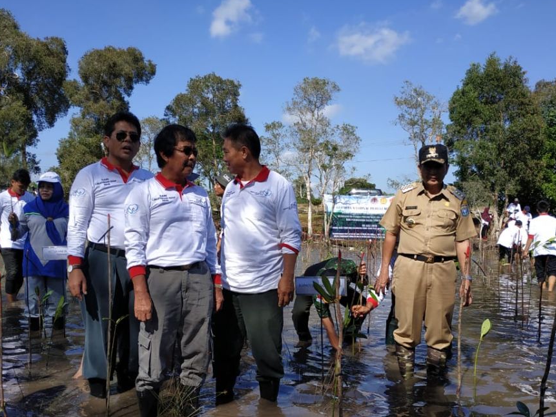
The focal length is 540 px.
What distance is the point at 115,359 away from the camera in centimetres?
428

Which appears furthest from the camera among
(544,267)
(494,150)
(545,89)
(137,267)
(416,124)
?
(545,89)

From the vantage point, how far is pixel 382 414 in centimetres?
403

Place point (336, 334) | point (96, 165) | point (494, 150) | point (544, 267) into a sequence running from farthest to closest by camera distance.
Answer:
point (494, 150) > point (544, 267) > point (336, 334) > point (96, 165)

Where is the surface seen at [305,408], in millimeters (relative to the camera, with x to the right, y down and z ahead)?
(208, 1526, 4162)

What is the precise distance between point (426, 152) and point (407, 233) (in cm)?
73

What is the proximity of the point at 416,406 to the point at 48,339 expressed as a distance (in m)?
4.27

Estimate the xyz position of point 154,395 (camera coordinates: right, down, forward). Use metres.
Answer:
(-0.82, 1.24, 3.65)

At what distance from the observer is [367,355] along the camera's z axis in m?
5.84

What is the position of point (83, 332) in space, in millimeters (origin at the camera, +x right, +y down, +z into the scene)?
(-2431, 1552, 6856)

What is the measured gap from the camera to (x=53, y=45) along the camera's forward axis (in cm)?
3655

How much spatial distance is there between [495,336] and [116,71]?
35.4m

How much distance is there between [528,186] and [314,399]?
28.0 metres

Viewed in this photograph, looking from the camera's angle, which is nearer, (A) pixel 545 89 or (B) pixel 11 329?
(B) pixel 11 329

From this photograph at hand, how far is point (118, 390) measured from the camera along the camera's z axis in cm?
441

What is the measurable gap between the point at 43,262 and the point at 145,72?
35.5m

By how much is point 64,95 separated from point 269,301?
124 feet

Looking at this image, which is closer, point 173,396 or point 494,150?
point 173,396

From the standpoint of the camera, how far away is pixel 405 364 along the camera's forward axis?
471cm

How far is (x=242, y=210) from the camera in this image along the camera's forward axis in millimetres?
3850

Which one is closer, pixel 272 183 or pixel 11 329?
pixel 272 183

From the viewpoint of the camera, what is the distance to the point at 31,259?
239 inches

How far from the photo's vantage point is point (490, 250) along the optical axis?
19096 mm
